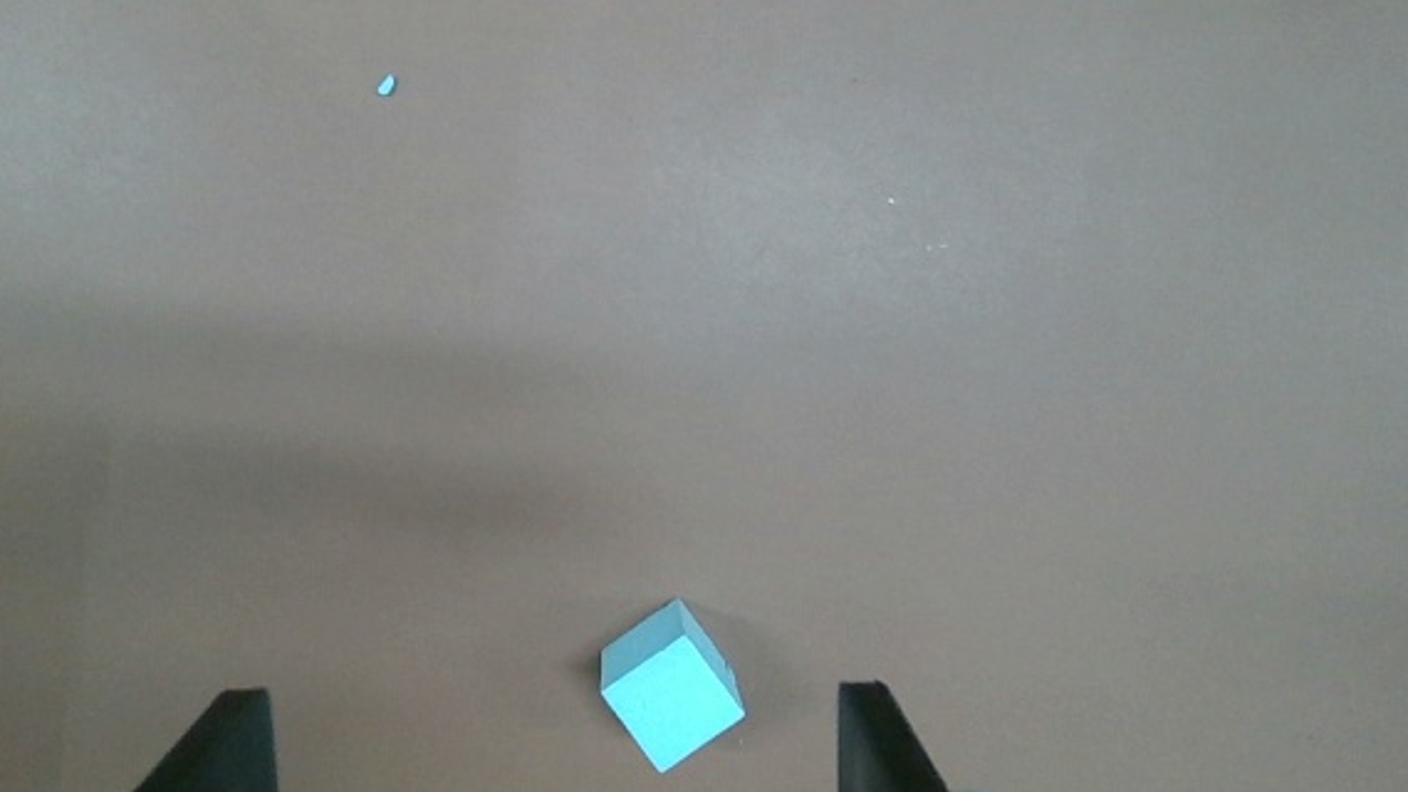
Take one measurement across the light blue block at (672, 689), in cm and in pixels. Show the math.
Real size ≈ 7.5 cm
Edge pixels: (632, 632), (709, 741)
Size in pixels = √((709 − 632)² + (741 − 632)²) = 133 px
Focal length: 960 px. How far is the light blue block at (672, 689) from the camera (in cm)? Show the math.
Depth = focal length × real size / size in pixels = 960 × 7.5 / 133 = 54.1 cm
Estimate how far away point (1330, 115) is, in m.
0.557
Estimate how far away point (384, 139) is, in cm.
56.5
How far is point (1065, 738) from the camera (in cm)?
58.8
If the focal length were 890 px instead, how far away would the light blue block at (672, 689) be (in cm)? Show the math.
Depth = focal length × real size / size in pixels = 890 × 7.5 / 133 = 50.2 cm
